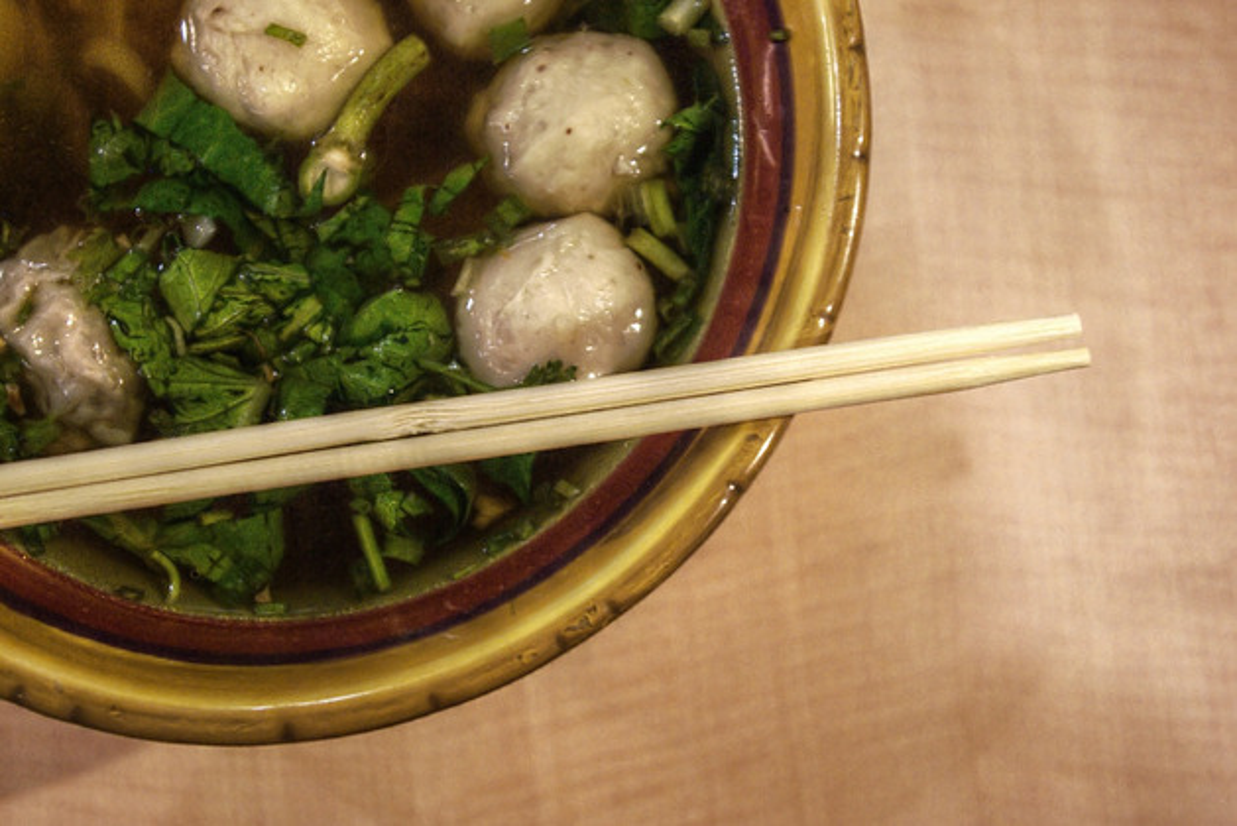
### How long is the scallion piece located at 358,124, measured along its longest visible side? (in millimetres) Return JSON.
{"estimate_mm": 34}

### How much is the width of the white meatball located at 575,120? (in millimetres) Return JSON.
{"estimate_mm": 32}

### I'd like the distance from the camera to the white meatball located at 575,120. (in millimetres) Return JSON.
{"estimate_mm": 239}

